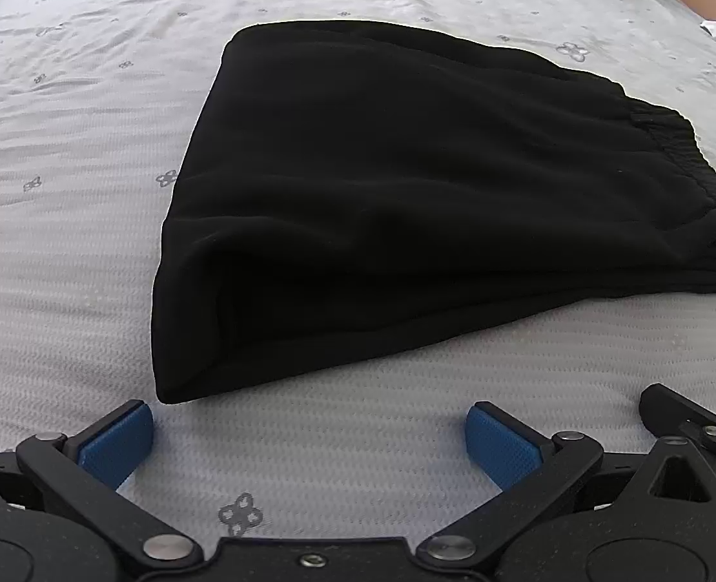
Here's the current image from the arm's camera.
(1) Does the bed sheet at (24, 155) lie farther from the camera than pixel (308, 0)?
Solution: no
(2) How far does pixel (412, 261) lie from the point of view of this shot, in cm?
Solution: 16.7 centimeters
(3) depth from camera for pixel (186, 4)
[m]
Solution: 0.443 meters
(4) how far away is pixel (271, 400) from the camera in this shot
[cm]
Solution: 15.5 centimeters
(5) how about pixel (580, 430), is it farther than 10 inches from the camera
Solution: no
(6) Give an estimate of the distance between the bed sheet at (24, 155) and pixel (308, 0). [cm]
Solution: 36.3 centimeters
